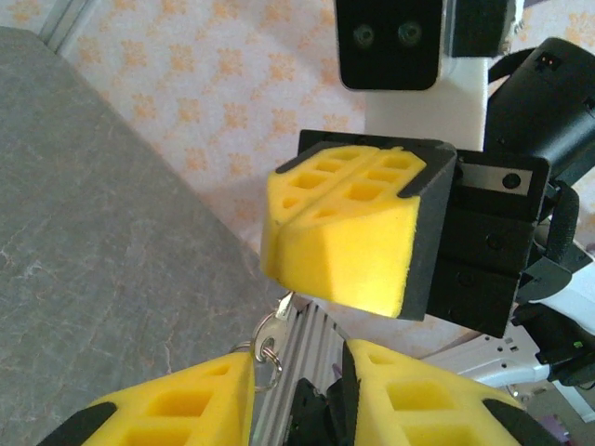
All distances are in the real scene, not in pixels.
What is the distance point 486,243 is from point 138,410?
126mm

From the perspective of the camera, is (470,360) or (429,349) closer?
(470,360)

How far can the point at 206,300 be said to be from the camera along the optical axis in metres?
0.561

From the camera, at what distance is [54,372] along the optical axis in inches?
13.62

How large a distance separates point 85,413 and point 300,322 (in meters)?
0.679

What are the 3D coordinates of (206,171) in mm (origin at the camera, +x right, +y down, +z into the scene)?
(-175, -107, 744)

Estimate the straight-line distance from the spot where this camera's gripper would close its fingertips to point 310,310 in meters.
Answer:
0.697

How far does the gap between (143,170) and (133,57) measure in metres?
0.229

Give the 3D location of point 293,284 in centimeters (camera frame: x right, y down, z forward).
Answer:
(0.0, 1.5, 9.1)

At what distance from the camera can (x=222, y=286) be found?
0.610 meters

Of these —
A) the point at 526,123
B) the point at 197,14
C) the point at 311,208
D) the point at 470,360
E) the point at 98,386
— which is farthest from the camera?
the point at 197,14

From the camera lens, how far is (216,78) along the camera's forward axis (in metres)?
0.672

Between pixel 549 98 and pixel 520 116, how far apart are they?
0.014m

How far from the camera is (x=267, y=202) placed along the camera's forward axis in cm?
10.7

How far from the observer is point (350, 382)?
79 millimetres

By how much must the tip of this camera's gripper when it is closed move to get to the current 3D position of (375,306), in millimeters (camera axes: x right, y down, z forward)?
(21, -13, 3)

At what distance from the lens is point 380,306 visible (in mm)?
97

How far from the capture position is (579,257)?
0.275 m

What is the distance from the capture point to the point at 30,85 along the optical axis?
0.564 m

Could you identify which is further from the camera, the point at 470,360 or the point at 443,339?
the point at 443,339

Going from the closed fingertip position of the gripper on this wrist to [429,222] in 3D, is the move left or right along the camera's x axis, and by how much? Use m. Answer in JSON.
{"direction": "right", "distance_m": 0.038}

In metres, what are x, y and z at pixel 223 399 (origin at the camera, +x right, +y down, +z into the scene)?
(-0.013, 0.032, 0.066)

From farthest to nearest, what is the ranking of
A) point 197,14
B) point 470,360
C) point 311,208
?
point 197,14, point 470,360, point 311,208

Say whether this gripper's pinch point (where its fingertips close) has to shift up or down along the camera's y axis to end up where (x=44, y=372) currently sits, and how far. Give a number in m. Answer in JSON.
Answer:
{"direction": "down", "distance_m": 0.104}

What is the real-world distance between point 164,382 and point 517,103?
20.7cm

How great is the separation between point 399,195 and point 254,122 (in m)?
0.628

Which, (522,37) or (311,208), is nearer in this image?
(311,208)
